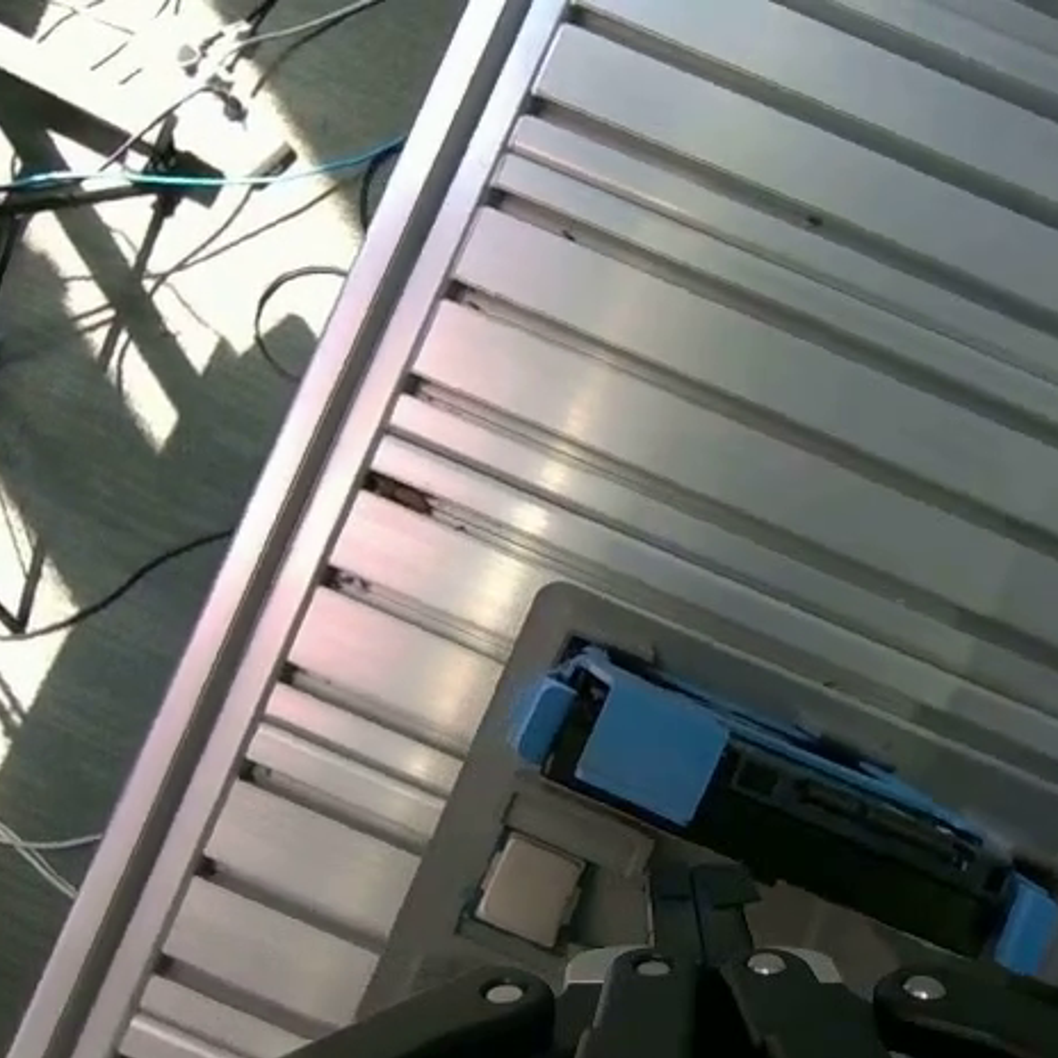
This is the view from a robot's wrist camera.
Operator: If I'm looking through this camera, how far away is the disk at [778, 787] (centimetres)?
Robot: 19.0 cm
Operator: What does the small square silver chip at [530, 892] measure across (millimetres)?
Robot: 33 mm
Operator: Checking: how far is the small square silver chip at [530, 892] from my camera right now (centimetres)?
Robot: 32.3 cm
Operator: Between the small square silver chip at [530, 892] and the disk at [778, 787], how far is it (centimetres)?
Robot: 16.6 cm
